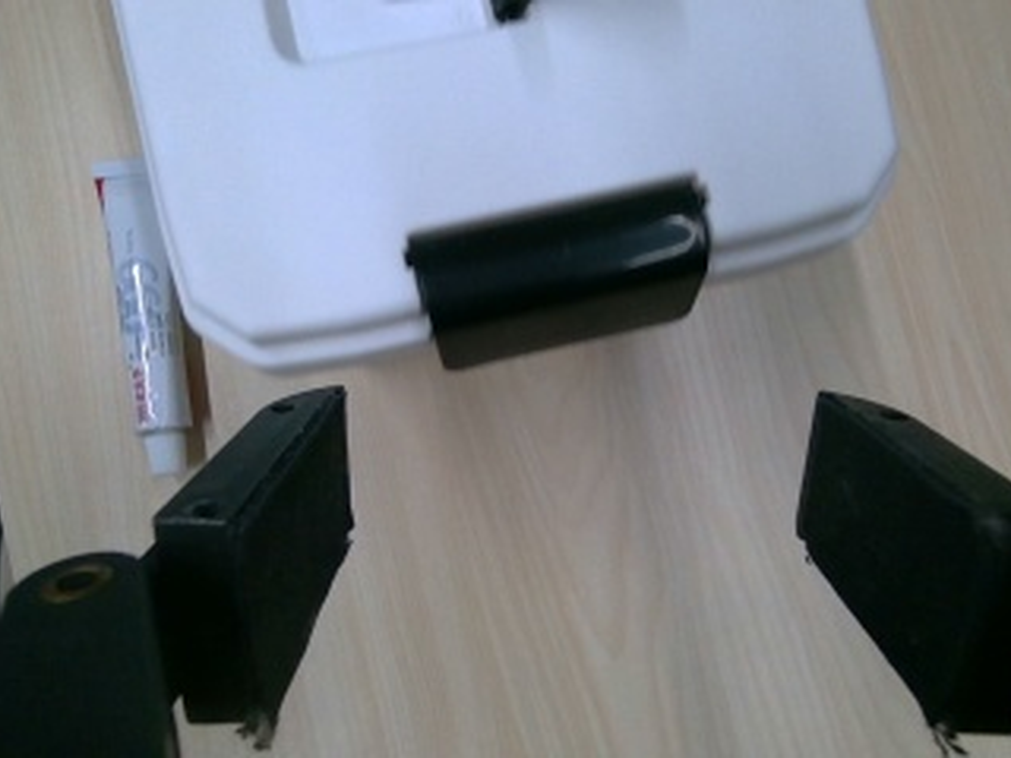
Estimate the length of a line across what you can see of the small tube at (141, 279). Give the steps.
Actual span: about 13.3 cm
Endpoints: (122, 163), (175, 471)
Span in the image = sqrt((175 - 122)^2 + (471 - 163)^2) = 313 px
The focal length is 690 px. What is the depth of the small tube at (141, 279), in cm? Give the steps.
Depth = focal length * actual span / span in the image = 690 * 13.3 / 313 = 29.3 cm
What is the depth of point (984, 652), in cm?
6.8
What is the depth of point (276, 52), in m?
0.16
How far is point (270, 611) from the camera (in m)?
0.07
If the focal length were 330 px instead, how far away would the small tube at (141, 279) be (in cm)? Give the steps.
Depth = focal length * actual span / span in the image = 330 * 13.3 / 313 = 14.0 cm
